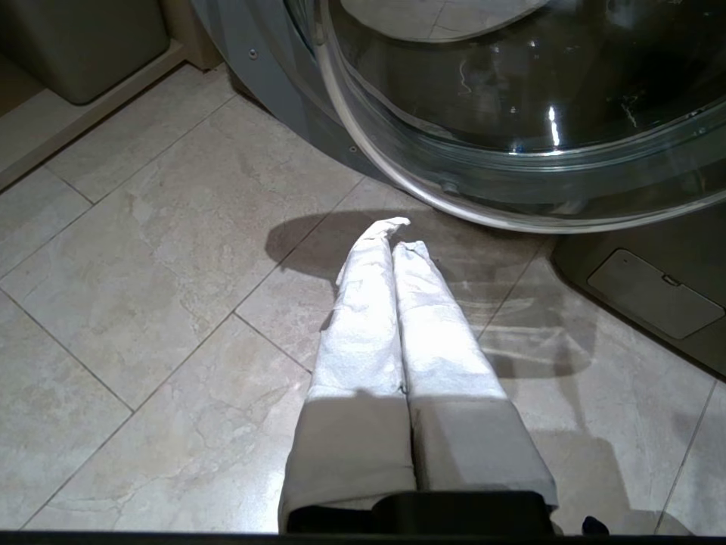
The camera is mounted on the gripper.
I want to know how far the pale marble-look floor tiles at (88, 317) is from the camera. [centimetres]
Approx. 73.1 centimetres.
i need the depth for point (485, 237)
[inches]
Approx. 33.5 inches.
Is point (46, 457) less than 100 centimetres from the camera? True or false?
True.
